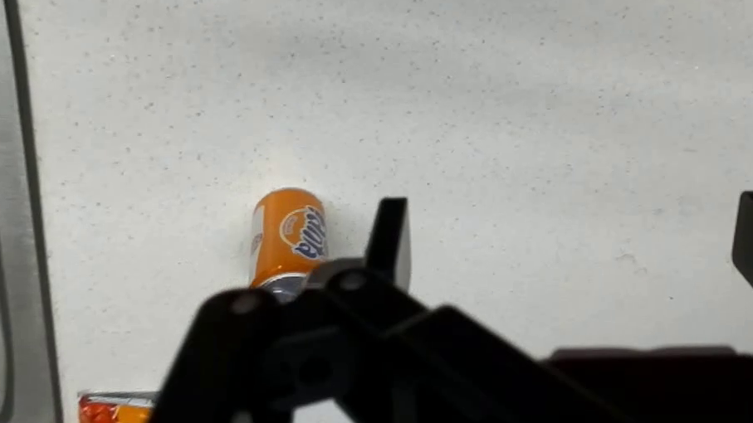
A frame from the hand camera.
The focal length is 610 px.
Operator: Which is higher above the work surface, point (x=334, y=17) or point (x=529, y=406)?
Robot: point (x=529, y=406)
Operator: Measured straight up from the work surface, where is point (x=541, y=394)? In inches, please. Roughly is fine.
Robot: 15 inches
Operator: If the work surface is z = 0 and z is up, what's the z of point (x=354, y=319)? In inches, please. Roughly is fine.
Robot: 14 inches
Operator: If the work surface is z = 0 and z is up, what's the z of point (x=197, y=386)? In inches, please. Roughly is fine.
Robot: 14 inches
